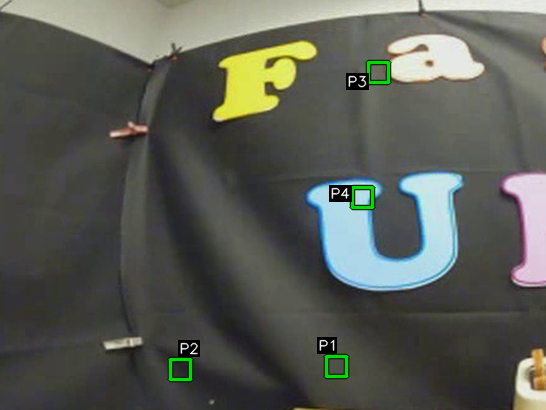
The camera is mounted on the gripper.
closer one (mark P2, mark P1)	mark P1
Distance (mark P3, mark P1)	80.6 cm
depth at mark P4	88.0 cm
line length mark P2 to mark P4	70.5 cm
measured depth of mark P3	92.5 cm
